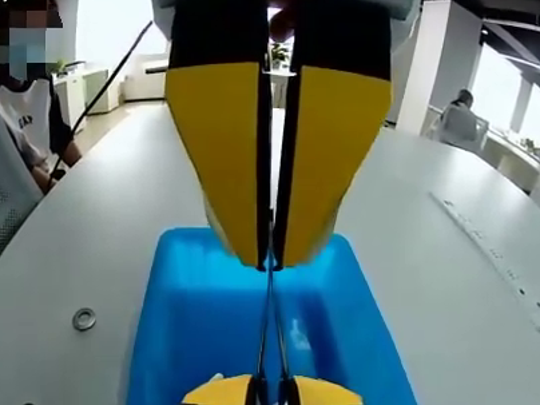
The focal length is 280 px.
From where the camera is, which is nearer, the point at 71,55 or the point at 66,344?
the point at 66,344

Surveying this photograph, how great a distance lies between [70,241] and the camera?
0.730ft

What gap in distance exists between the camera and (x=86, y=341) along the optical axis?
0.141m

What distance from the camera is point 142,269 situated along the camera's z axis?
0.207m

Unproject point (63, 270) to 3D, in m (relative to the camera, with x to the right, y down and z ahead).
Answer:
(-0.178, 0.050, 0.190)

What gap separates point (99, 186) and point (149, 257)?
166mm

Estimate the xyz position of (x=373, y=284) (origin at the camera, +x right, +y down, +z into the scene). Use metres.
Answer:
(0.090, 0.068, 0.225)

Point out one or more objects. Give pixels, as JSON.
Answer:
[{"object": "thin tweezers", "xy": [270, 285]}]

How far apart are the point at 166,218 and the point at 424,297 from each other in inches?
10.17

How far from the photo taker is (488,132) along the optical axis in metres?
2.453

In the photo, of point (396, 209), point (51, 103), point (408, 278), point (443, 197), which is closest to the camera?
point (408, 278)

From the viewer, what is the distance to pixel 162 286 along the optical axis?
14.1 centimetres

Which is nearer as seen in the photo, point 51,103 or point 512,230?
point 512,230

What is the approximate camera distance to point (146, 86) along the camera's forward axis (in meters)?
4.079

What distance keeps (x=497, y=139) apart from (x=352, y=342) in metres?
3.457

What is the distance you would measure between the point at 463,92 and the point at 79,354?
316.7 cm

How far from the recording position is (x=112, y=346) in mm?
143

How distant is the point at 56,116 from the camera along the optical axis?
667 mm
